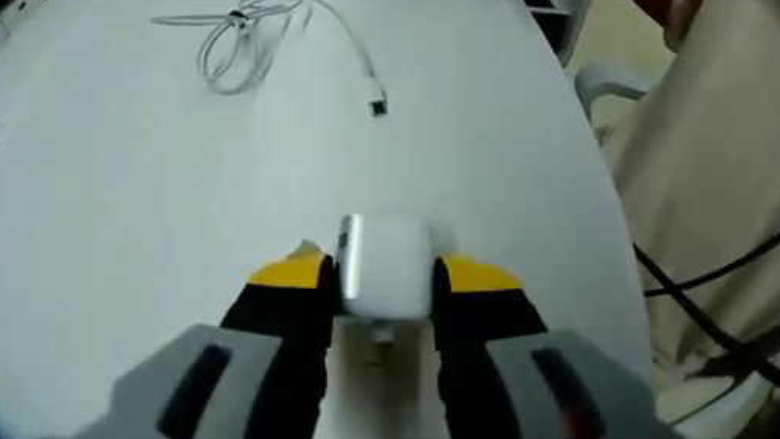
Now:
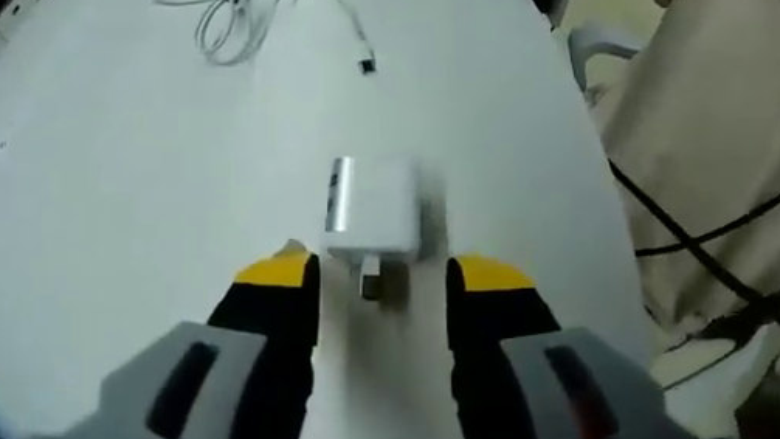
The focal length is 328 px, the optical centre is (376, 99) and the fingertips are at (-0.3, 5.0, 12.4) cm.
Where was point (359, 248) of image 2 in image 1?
[370, 316]
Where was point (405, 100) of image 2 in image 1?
[414, 142]
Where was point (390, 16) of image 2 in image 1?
[402, 52]
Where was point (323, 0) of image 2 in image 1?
[332, 32]
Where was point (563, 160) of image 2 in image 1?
[570, 198]
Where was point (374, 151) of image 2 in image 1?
[382, 198]
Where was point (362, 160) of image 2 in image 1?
[371, 216]
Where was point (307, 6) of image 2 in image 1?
[316, 38]
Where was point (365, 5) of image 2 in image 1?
[375, 39]
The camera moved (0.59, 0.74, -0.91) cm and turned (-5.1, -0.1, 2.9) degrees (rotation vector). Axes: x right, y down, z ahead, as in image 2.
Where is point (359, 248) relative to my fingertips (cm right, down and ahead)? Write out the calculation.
In image 1: (370, 316)
Lens distortion: too large to triangulate
Depth by eye ≈ 10.9 cm
Right of the camera ≈ -0.6 cm
Down from the camera ≈ 5.3 cm
From the fingertips = (right, down, depth) - fingertips = (-0.6, 5.3, 10.9) - (-0.3, 5.0, 12.4) = (-0.3, 0.3, -1.5) cm
Between the fingers? yes
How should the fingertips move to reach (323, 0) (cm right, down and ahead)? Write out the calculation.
In image 1: (332, 32)
Lens distortion: small
Corrected for the turn = (332, 32) rotated by (5.1, 0.1, -2.9) degrees = (327, 3)
Parallax in x = 327 - 323 = 4 px, too small to triangulate
Depth by eye ≈ 26.2 cm
Right of the camera ≈ -4.4 cm
Down from the camera ≈ -8.3 cm
From the fingertips = (right, down, depth) - fingertips = (-4.4, -8.3, 26.2) - (-0.3, 5.0, 12.4) = (-4.1, -13.3, 13.8) cm
Between the fingers? no
